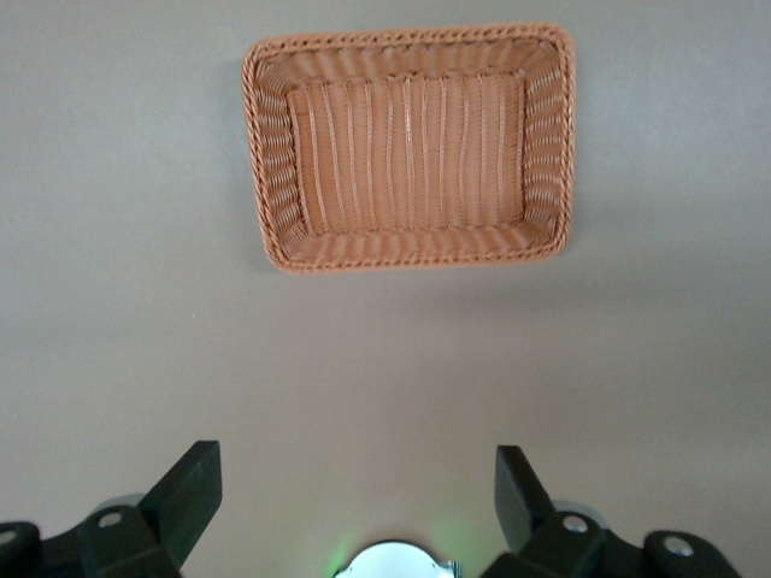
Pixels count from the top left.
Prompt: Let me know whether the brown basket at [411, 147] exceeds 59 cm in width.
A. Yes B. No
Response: B. No

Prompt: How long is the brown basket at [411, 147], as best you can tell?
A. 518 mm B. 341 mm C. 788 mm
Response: B. 341 mm

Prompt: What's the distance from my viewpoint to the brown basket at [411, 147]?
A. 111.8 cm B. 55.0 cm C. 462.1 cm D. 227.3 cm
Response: B. 55.0 cm

